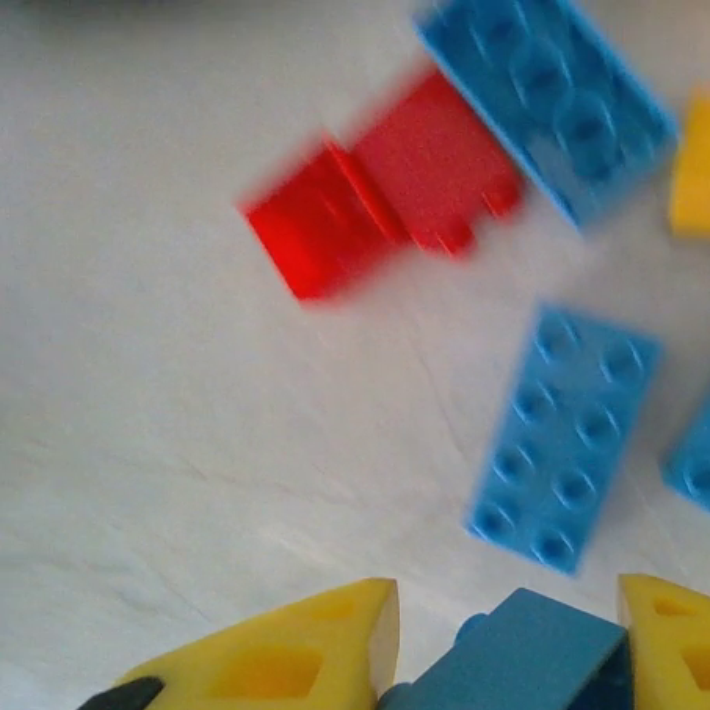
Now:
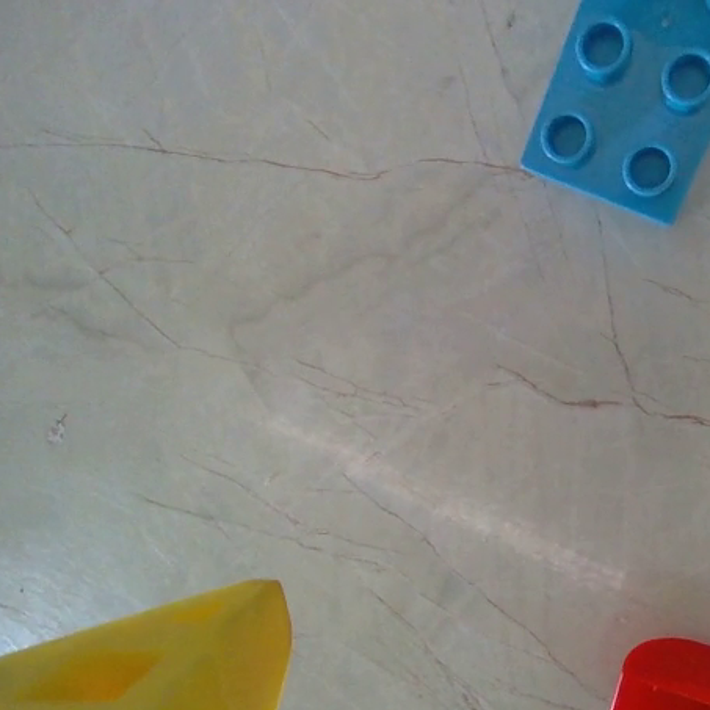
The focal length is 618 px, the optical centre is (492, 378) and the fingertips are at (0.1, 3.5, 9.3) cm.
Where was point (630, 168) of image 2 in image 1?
[538, 545]
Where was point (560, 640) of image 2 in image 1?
out of view
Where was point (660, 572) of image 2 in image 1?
out of view
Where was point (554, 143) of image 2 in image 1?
[485, 526]
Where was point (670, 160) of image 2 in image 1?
[564, 545]
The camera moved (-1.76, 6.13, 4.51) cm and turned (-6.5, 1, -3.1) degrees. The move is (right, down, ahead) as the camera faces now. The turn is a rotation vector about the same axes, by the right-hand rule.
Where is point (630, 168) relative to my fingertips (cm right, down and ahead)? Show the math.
In image 1: (538, 545)
Lens distortion: small
Corrected for the turn = (538, 545) rotated by (6.5, -1, 3.1) degrees = (519, 473)
Parallax in y = 473 - 168 = 305 px
Pixels from centre = 473 - 378 = 95 px
Depth = (focal length * move down - pixels from centre * move ahead) / parallax = (618 * 6.13 - 95 * 4.51) / 305 = (3788.34 - 428.45) / 305 = 3359.89 / 305 = 11.0 cm
Right of the camera = (x - centre x) * depth / focal length = (630 - 492) * 11.0 / 618 = 2.5 cm
Down from the camera = (y - centre y) * depth / focal length = (168 - 378) * 11.0 / 618 = -3.7 cm
Offset = (right, down, depth) - fingertips = (2.5, -3.7, 11.0) - (0.1, 3.5, 9.3) = (2.4, -7.2, 1.7) cm
Between the fingers? no
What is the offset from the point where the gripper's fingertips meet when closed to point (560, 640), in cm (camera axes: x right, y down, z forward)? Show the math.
In image 1: out of view, so can't triangulate
Estimated depth ≈ 15.8 cm
Right of the camera = (x - centre x) * depth / focal length = (560 - 492) * 15.8 / 618 = 1.7 cm
Down from the camera = (y - centre y) * depth / focal length = (640 - 378) * 15.8 / 618 = 6.7 cm
Offset = (right, down, depth) - fingertips = (1.7, 6.7, 15.8) - (0.1, 3.5, 9.3) = (1.6, 3.2, 6.5) cm
Between the fingers? no
